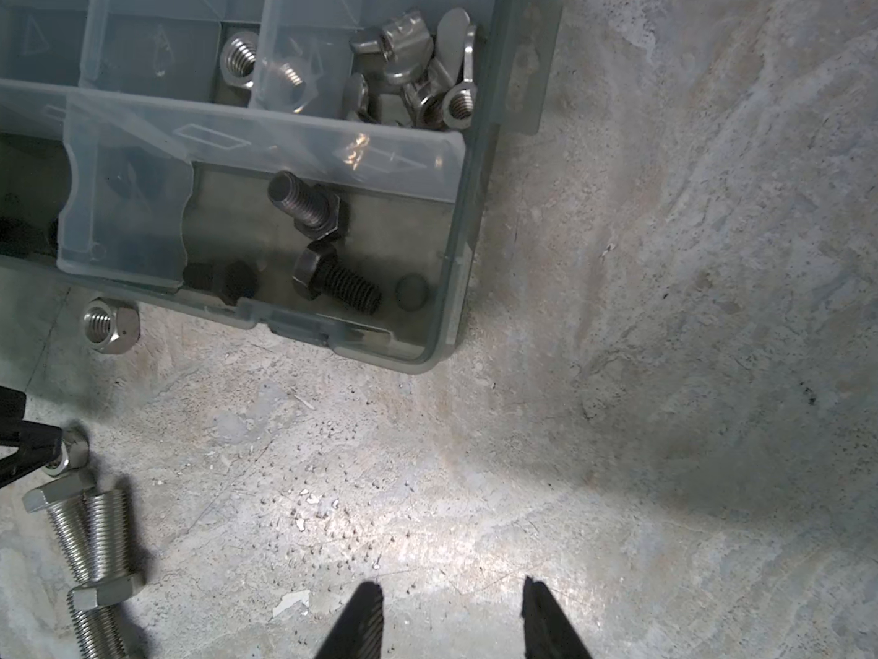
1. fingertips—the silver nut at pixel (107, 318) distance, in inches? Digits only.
8.6
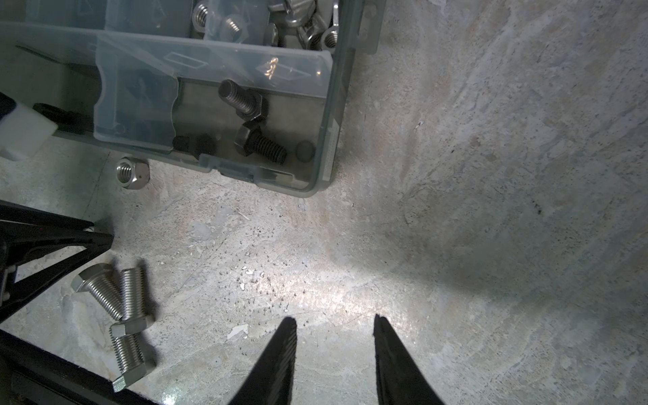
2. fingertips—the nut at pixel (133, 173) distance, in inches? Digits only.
8.2
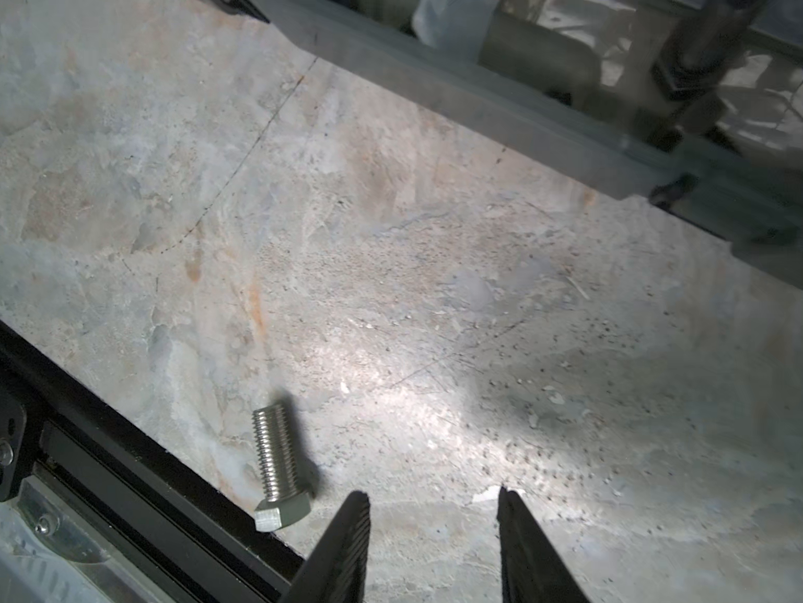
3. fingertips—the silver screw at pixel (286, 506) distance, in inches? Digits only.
3.7
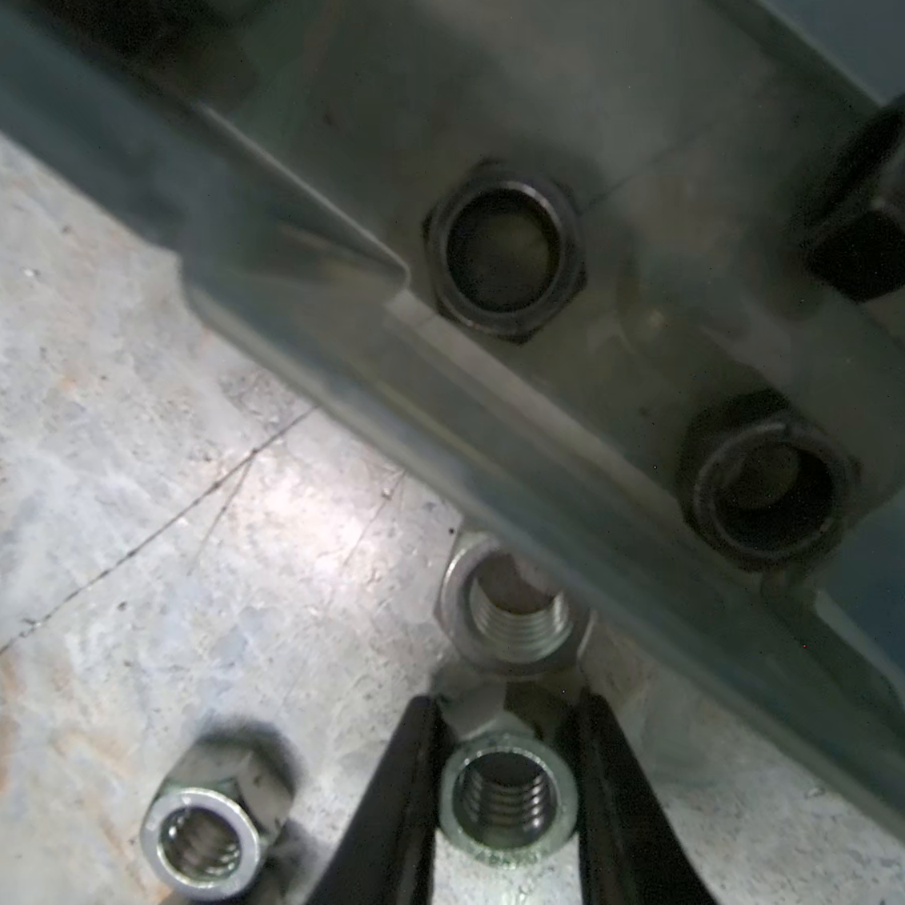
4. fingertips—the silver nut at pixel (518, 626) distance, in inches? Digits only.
0.8
